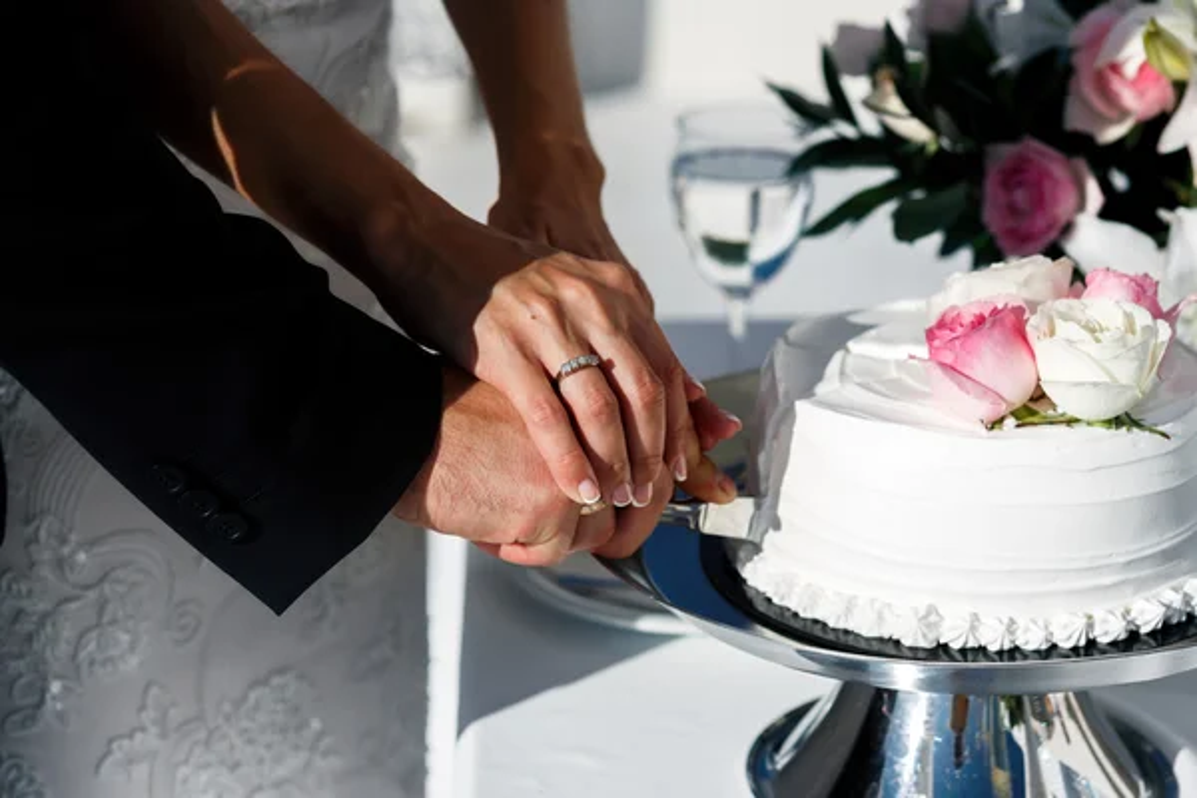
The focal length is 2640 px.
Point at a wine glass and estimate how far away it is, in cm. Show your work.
Location: (739, 196)
Edge pixels: (737, 104), (743, 340)
Size in pixels = √((743 − 737)² + (340 − 104)²) = 236 px
Actual size ≈ 15.5 cm
Distance from the camera = focal length × actual size / size in pixels = 2640 × 15.5 / 236 = 173.4 cm
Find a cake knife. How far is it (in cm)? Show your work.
Location: (717, 517)
Edge pixels: (663, 513), (761, 525)
Size in pixels = √((761 − 663)² + (525 − 513)²) = 99 px
Actual size ≈ 4.7 cm
Distance from the camera = focal length × actual size / size in pixels = 2640 × 4.7 / 99 = 125.3 cm
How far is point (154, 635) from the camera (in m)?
1.377
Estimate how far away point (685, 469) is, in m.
1.241
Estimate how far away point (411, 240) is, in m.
1.254
